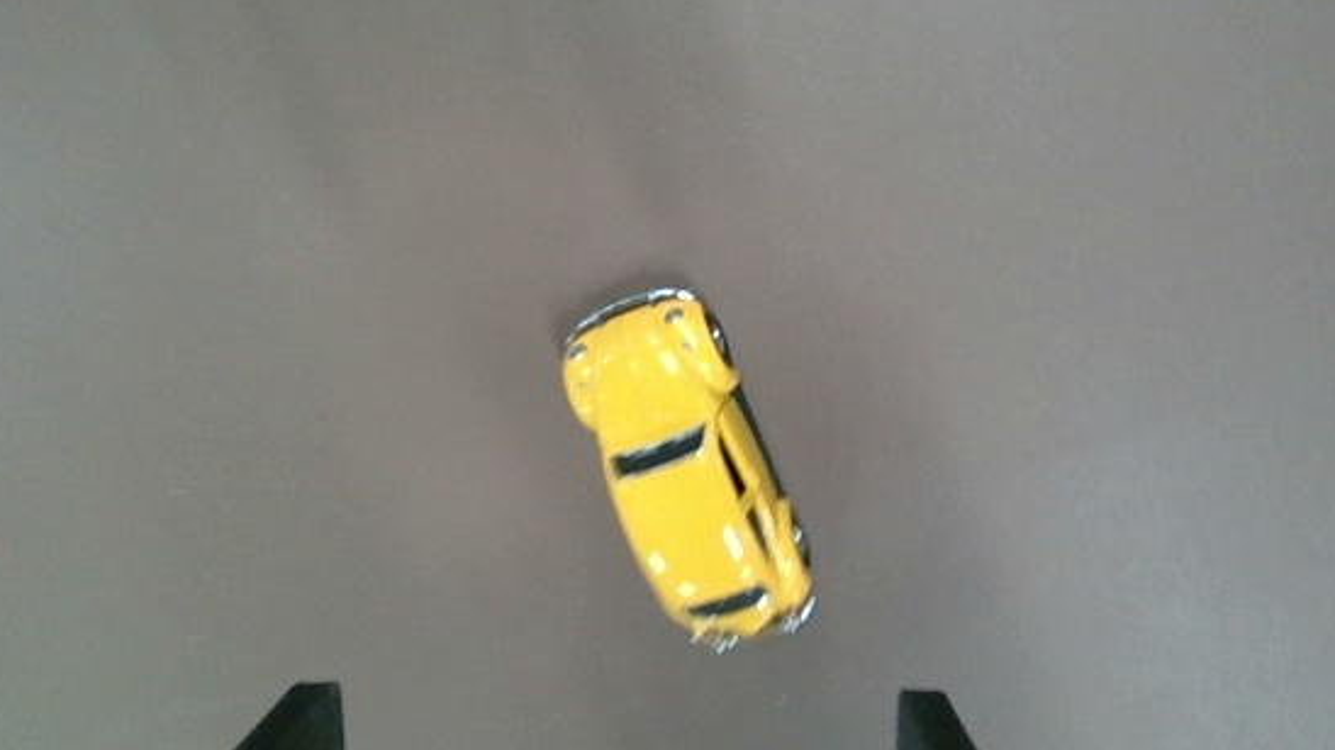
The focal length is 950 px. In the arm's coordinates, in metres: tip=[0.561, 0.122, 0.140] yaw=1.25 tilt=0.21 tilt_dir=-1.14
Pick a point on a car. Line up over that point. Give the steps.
Car: pixel (715, 532)
Spot straight below the gripper: (705, 489)
Offset right in the picture ≈ 0.002 m
Offset up in the picture ≈ -0.013 m
Picture right, in the arm's axes = (cos(yaw), sin(yaw)) = (cos(1.25), sin(1.25)) = (0.315, 0.949)
Picture up, in the arm's axes = (-sin(yaw), cos(yaw)) = (-0.949, 0.315)
Move = offset right × picture right + offset up × picture up = 0.002 × (0.315, 0.949) + (-0.013) × (-0.949, 0.315) = (0.013, -0.002) m
New position = tip + move = (0.561, 0.122) + (0.013, -0.002) = (0.574, 0.120) m
Length of the move = √(0.013² + (-0.002)²) = 0.013 m
Lined up to begin with (within 0.02 m)? 0.013 < 0.02, so yes
